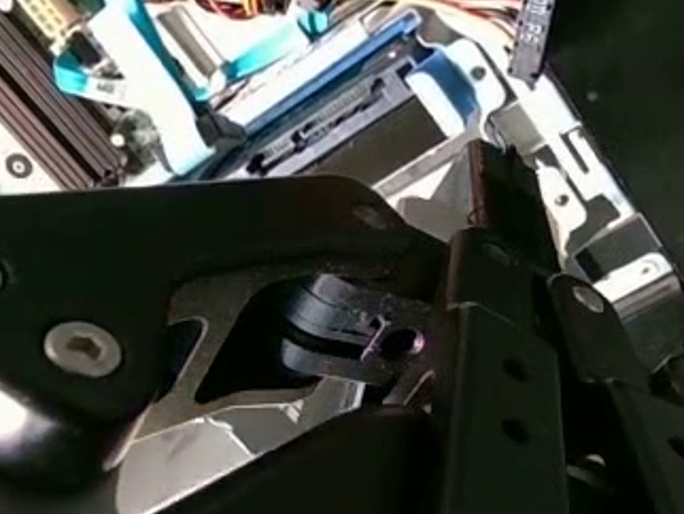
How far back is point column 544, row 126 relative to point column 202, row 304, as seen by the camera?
Taking point column 202, row 304 as the reference, point column 544, row 126 is farther away by 7.6 centimetres.
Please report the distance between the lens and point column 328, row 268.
Looking through the camera, point column 328, row 268 is about 11.3 centimetres away.
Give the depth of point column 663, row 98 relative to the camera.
The scene depth at point column 663, row 98 is 16.2 centimetres.
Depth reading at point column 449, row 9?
The camera is separated from point column 449, row 9 by 16.4 centimetres.
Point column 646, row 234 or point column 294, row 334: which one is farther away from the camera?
Seen from the camera, of point column 646, row 234 and point column 294, row 334 the further one is point column 646, row 234.
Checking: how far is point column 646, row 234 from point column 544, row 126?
The straight-line distance between point column 646, row 234 and point column 544, row 126 is 3.4 centimetres.
